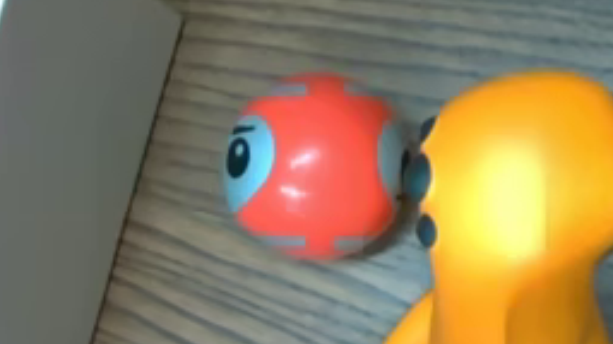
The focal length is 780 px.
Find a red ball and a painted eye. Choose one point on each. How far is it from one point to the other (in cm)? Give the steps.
Red ball: pixel (316, 143), depth ≈ 22.6 cm
Painted eye: pixel (253, 145), depth ≈ 22.8 cm
Offset across the image ≈ 1.9 cm
Depth offset = 22.8 - 22.6 = 0.2 cm
Total distance = sqrt(offset across the image^2 + depth offset^2) = sqrt(1.9^2 + 0.2^2) = 1.9 cm
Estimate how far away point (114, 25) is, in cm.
26.0
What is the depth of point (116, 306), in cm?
28.9
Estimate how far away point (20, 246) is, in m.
0.24
